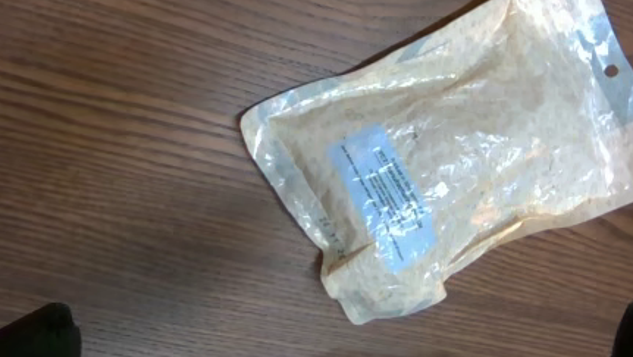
depth of the surface at (256, 52)
Roughly is fine. Answer in a sentence.
The surface at (256, 52) has a depth from the camera of 26 cm.
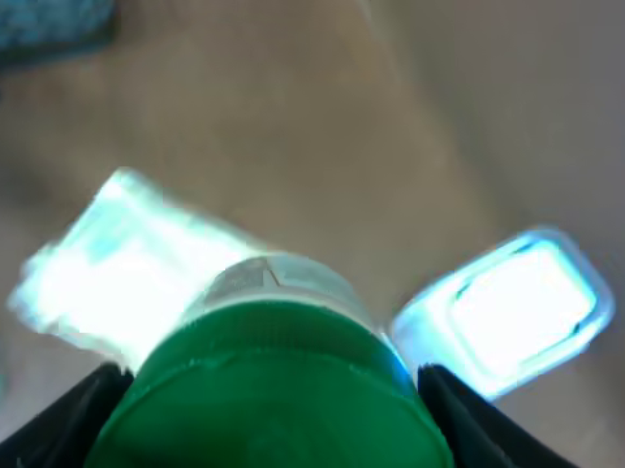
depth of the surface at (27, 77)
Roughly is fine. Answer in a sentence.
The surface at (27, 77) has a depth from the camera of 47 cm.
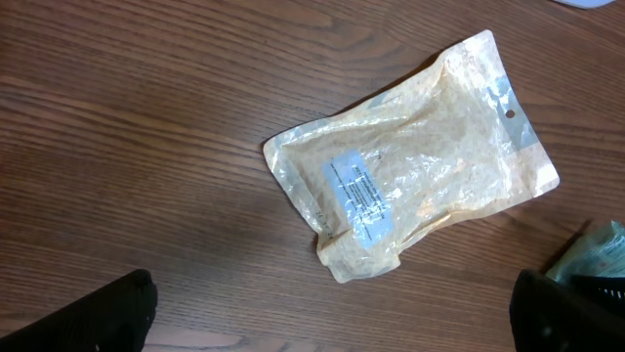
depth of the surface at (523, 267)
Roughly is fine. Answer in a sentence.
The surface at (523, 267) has a depth from the camera of 33 cm.
